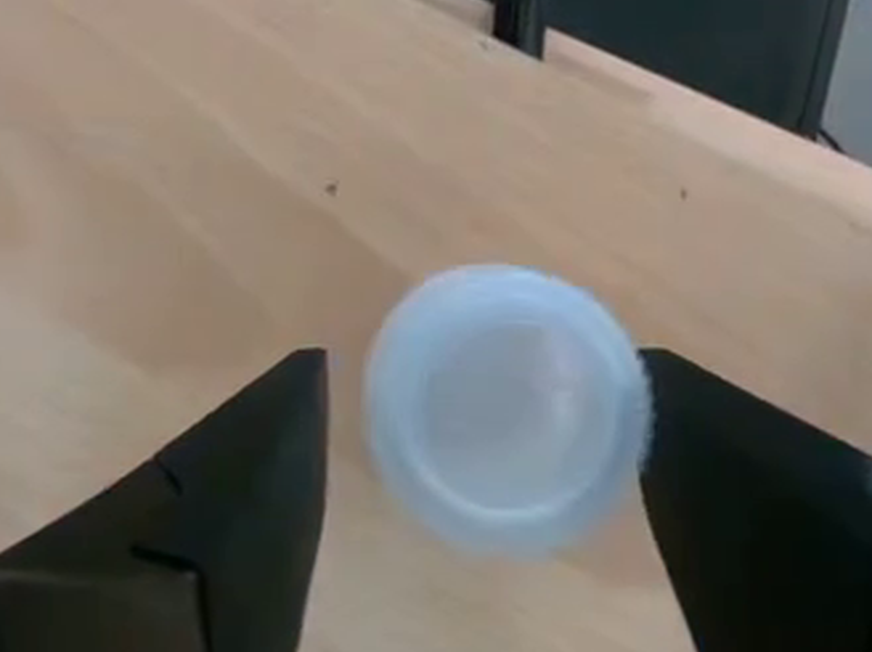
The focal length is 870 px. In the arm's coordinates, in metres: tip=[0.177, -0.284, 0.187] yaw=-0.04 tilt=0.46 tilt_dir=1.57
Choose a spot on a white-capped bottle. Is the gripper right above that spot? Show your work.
White-capped bottle: pixel (504, 406)
Where the gripper would land: (503, 402)
Error right in the picture: about -0.001 m
Error up in the picture: about 0.000 m
Picture right, in the arm's axes = (cos(yaw), sin(yaw)) = (cos(-0.04), sin(-0.04)) = (0.999, -0.040)
Picture up, in the arm's axes = (-sin(yaw), cos(yaw)) = (0.040, 0.999)
Move = error right * picture right + error up * picture up = -0.001 * (0.999, -0.040) + 0.000 * (0.040, 0.999) = (-0.001, 0.000) m
Target = tip + move = (0.177, -0.284) + (-0.001, 0.000) = (0.176, -0.284) m
Length of the move = sqrt((-0.001)^2 + 0.000^2) = 0.001 m
Lined up (within 0.02 m)? 0.001 < 0.02, so yes
